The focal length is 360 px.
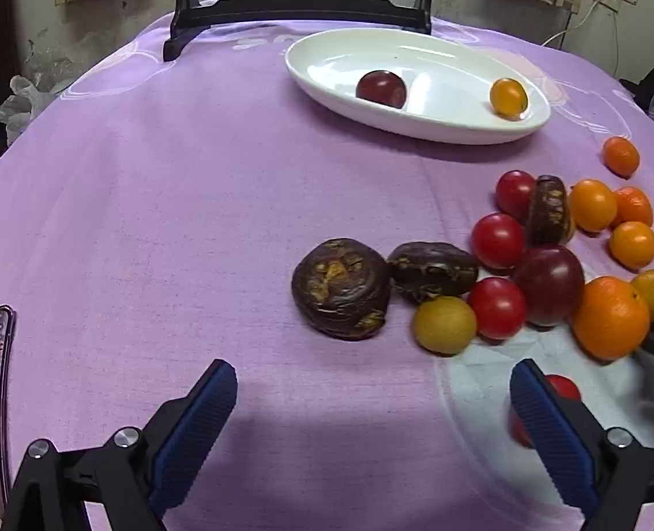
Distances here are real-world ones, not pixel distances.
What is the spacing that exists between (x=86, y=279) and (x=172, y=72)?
0.916ft

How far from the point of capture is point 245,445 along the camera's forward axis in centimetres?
12.3

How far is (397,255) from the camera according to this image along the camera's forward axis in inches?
6.22

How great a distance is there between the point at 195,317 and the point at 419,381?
10.4cm

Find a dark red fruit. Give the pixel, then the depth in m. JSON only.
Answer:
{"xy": [381, 89], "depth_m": 0.234}

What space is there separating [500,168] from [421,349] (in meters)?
0.171

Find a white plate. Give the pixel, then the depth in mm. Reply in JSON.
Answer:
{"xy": [436, 125], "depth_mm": 211}

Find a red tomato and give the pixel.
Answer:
(560, 390)

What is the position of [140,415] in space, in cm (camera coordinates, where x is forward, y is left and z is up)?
(12.6, 8.1, -6.2)

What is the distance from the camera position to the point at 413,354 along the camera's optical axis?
0.149 m

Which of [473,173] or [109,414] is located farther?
[473,173]

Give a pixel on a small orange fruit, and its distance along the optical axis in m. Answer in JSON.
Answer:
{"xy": [509, 97], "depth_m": 0.268}

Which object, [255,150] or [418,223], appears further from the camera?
[255,150]

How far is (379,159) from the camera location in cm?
23.5

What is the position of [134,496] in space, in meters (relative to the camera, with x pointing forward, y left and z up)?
(0.052, 0.040, -0.045)

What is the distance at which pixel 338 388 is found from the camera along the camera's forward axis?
0.139 meters

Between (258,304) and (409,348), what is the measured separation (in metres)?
0.072

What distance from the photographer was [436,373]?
0.144 metres

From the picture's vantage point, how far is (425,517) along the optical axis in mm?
105

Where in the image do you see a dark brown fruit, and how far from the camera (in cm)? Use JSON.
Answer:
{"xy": [342, 287], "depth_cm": 14.5}

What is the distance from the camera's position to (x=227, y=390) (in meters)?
0.111

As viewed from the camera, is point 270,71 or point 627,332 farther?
point 270,71
